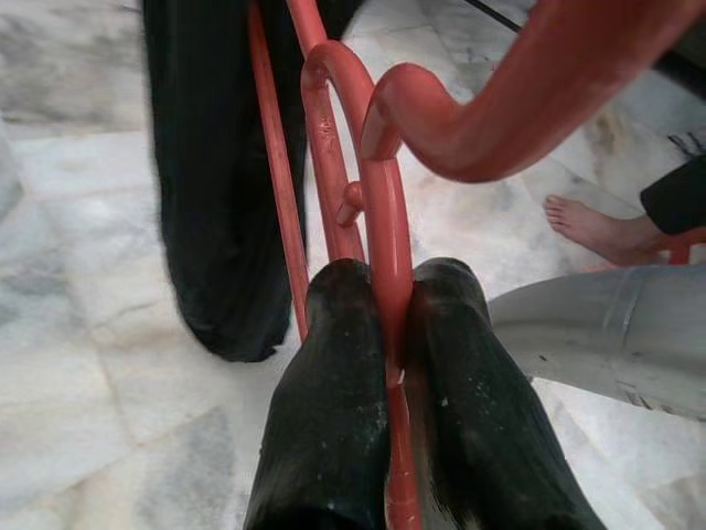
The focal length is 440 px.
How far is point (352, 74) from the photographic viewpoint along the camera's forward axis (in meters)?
0.098

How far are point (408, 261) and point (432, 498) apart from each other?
0.041 metres

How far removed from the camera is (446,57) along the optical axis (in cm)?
105.0

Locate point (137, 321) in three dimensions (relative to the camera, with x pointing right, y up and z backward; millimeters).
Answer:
(-361, -92, -722)

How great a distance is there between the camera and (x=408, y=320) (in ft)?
0.268

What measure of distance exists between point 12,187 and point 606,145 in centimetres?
129.0

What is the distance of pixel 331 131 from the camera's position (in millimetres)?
134

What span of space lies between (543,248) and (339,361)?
1.004 m

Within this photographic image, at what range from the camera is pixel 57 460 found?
0.636m

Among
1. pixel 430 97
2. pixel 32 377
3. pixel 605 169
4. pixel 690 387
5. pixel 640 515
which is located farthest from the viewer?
pixel 605 169

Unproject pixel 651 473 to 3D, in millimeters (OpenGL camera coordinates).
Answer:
(595, -417, -881)

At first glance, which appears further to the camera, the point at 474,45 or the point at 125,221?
the point at 474,45

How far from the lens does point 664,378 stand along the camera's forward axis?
28.3cm

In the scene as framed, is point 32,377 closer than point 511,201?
Yes

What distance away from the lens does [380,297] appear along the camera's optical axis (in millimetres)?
82

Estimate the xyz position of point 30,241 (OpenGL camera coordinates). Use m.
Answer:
(-0.551, 0.042, -0.736)

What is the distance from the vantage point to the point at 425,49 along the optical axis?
1.044 m

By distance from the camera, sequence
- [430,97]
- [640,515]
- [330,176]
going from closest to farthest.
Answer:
[430,97], [330,176], [640,515]

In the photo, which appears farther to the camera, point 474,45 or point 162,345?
point 474,45

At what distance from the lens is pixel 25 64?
0.852m

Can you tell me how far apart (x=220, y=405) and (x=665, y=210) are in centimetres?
91.0

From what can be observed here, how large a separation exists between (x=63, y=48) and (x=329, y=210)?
1039mm

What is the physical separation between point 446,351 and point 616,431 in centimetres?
102.5
